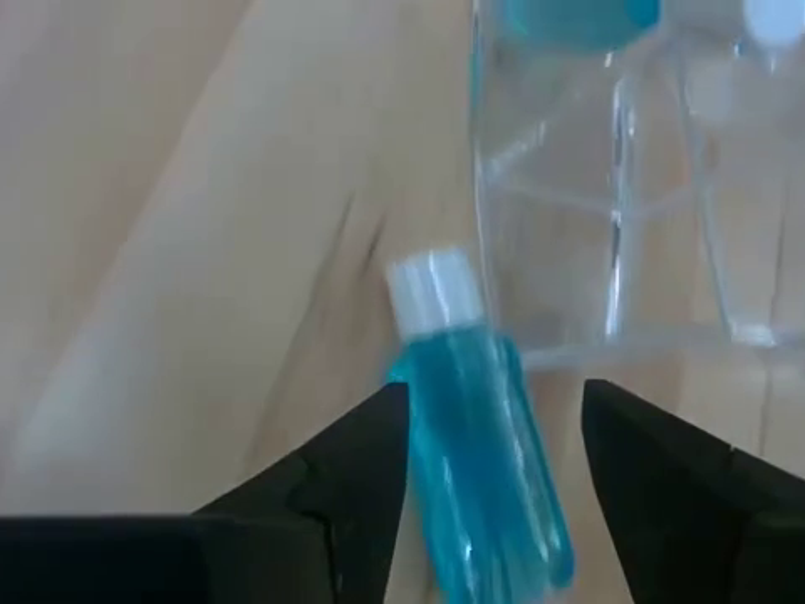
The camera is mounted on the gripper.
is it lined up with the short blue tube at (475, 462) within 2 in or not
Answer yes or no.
yes
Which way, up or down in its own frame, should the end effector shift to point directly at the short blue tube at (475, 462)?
down
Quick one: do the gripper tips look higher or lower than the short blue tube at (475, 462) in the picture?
higher
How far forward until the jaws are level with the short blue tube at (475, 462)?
1.9 cm
